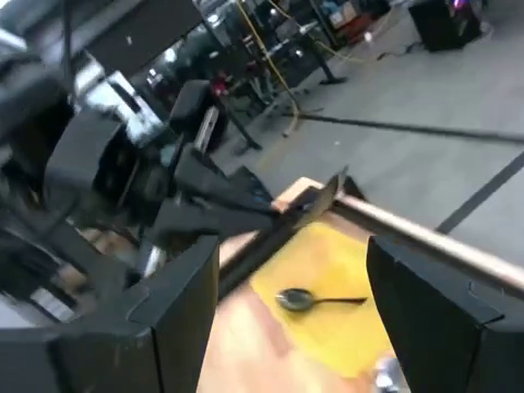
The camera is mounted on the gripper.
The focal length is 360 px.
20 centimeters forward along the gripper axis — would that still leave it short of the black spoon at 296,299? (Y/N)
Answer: Y
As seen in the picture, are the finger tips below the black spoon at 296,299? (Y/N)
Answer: N
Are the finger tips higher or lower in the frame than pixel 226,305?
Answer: higher
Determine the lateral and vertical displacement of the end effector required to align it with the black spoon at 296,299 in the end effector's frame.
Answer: right: 2.6 centimeters; down: 24.3 centimeters
